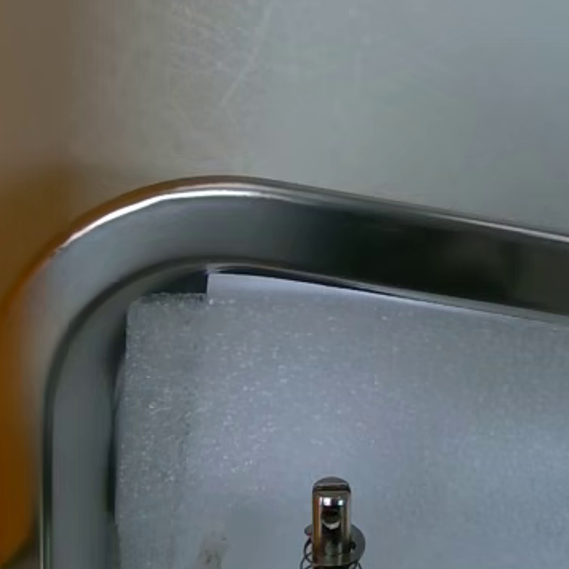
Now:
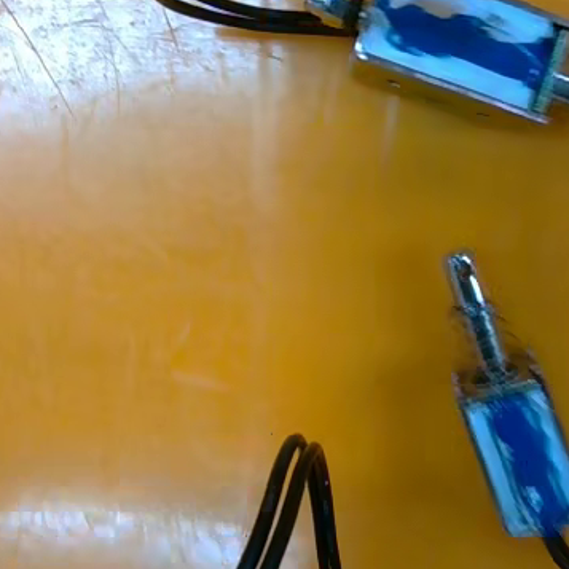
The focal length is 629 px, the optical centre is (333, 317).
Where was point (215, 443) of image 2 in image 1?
out of view
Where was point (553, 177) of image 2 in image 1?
out of view
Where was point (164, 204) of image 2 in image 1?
out of view
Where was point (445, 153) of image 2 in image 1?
out of view
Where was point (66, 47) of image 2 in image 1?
out of view
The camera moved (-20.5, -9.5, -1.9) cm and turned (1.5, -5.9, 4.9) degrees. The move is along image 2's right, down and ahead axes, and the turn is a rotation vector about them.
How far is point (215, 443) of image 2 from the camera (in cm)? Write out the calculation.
Match in image 1: out of view, so can't triangulate
Estimated depth ~ 12.6 cm
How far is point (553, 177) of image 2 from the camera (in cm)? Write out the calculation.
Match in image 1: out of view, so can't triangulate
Estimated depth ~ 10.9 cm
